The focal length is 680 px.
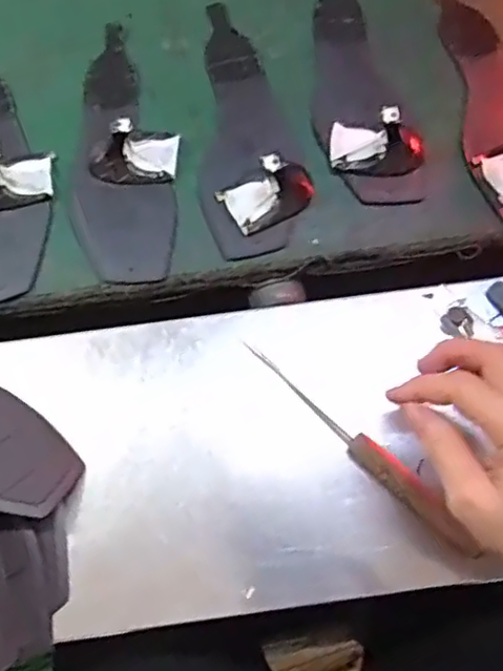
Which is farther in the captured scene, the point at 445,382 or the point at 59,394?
the point at 59,394

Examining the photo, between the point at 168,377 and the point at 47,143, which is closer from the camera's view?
the point at 47,143

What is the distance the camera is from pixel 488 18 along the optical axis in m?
0.598

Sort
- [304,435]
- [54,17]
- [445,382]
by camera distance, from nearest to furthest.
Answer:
1. [445,382]
2. [54,17]
3. [304,435]

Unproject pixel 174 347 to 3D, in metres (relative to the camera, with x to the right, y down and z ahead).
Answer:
(-0.093, 0.014, 0.820)

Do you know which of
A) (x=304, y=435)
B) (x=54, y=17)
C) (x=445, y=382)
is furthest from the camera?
(x=304, y=435)

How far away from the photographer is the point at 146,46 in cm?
58.7

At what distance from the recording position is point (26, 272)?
510 millimetres

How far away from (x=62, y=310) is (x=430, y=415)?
27.8 centimetres

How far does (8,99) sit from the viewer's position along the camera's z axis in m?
0.562

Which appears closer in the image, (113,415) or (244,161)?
(244,161)

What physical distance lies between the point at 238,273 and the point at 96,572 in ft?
1.671

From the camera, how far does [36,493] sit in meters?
0.417

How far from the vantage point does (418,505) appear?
42.9 cm

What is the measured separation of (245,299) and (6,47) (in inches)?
12.62

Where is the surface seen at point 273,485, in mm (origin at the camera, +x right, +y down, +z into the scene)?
(26, 181, 824)

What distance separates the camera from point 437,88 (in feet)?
1.852

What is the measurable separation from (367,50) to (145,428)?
0.506m

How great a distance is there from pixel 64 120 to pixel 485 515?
0.434 meters

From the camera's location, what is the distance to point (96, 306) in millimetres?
508

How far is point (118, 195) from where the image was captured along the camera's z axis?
531 mm

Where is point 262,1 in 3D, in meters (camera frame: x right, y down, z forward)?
(0.009, -0.291, 0.593)

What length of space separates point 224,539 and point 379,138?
53.1 centimetres
